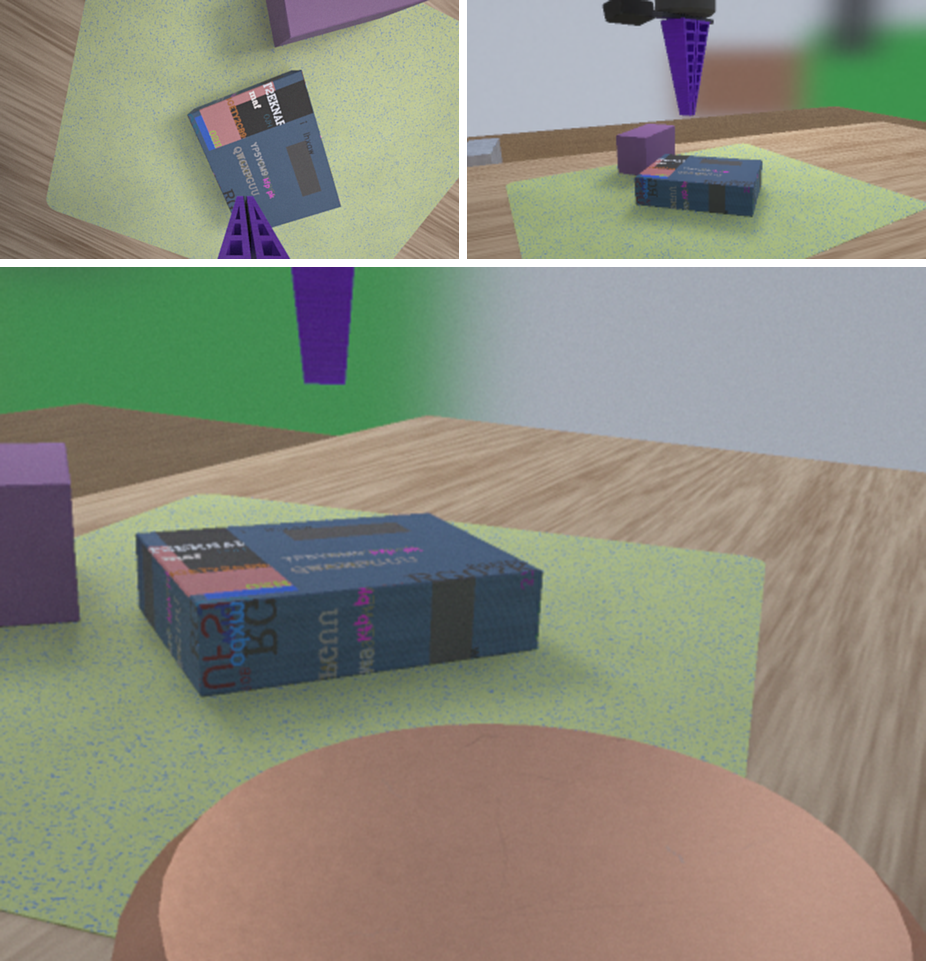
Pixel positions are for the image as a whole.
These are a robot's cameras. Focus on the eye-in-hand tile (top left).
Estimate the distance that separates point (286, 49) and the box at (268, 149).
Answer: Approximately 104 mm.
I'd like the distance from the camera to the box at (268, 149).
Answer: The depth is 205 mm.
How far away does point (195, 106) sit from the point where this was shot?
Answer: The depth is 233 mm.
